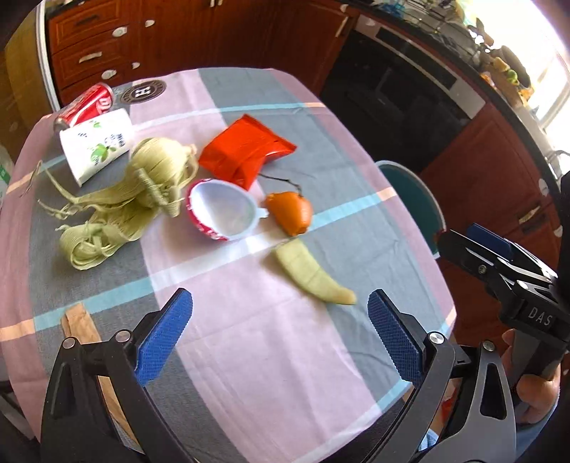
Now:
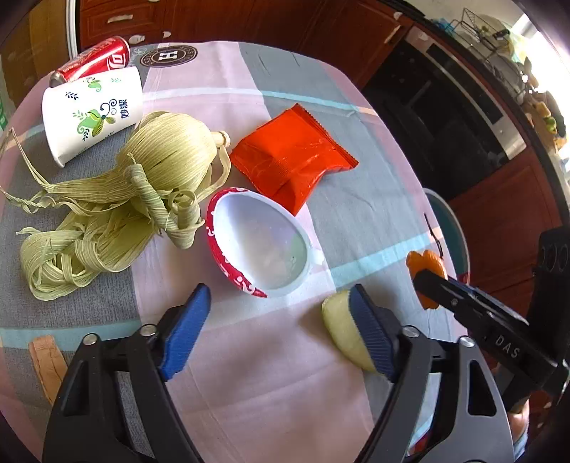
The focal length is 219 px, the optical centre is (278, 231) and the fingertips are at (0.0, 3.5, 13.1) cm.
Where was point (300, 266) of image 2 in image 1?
[250, 221]
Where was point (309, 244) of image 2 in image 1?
[256, 207]
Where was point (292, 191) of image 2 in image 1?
[243, 174]
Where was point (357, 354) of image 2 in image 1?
[315, 287]
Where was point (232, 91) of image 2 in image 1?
[196, 113]
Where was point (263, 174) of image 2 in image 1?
[222, 167]
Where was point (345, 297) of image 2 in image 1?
[294, 243]
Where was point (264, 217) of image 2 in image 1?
[226, 195]
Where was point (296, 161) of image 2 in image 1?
[243, 154]
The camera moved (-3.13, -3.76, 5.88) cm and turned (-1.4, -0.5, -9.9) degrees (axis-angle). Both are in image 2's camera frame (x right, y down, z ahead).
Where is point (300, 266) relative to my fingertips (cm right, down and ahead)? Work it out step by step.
Same point in image 1: (250, 221)
Lens distortion: small
With the camera's turn undone = (250, 221) rotated by (1.4, 0.5, 9.9) degrees = (254, 211)
Shift in y = 211 - 266 = -55 px
Pixels from centre = 211 - 231 = -20 px
Depth = (focal length · move down - pixels from centre · move ahead) / shift = (219 · (-3.76) - (-20) · 5.88) / (-55) = (-823.44 - (-117.6)) / (-55) = -705.84 / (-55) = 12.8 cm
Right of the camera = (x - centre x) · depth / focal length = (300 - 278) · 12.8 / 219 = 1.3 cm
Down from the camera = (y - centre y) · depth / focal length = (266 - 231) · 12.8 / 219 = 2.0 cm
From the fingertips = (right, down, depth) - fingertips = (1.3, 2.0, 12.8) - (0.0, 3.5, 13.1) = (1.3, -1.5, -0.3) cm
Is that point where the fingertips would close? maybe
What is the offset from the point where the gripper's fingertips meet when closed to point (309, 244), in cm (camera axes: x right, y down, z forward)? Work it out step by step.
Same point in image 1: (256, 207)
Lens distortion: small
With the camera's turn undone = (256, 207) rotated by (1.4, 0.5, 9.9) degrees = (263, 198)
Shift in x = 263 - 309 = -46 px
Pixels from centre = 263 - 278 = -15 px
Depth = (focal length · move right - pixels from centre · move ahead) / shift = (219 · (-3.13) - (-15) · 5.88) / (-46) = (-685.47 - (-88.2)) / (-46) = -597.27 / (-46) = 13.0 cm
Right of the camera = (x - centre x) · depth / focal length = (309 - 278) · 13.0 / 219 = 1.8 cm
Down from the camera = (y - centre y) · depth / focal length = (244 - 231) · 13.0 / 219 = 0.8 cm
From the fingertips = (right, down, depth) - fingertips = (1.8, 0.8, 13.0) - (0.0, 3.5, 13.1) = (1.8, -2.7, -0.1) cm
Is that point where the fingertips would close? no
